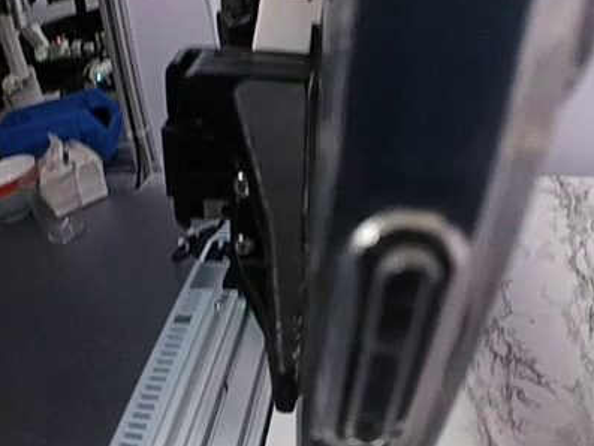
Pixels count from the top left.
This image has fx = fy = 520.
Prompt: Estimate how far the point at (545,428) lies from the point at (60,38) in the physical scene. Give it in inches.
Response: I get 49.8in.

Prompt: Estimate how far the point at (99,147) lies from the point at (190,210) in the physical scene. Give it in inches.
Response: I get 30.8in.

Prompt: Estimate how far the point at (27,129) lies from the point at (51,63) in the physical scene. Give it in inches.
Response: I get 18.0in.

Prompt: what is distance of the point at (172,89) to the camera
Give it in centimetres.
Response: Around 14.4cm.

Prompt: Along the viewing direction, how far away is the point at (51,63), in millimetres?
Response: Somewhere near 1173mm.

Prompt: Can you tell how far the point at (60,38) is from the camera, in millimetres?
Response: Maybe 1133mm.

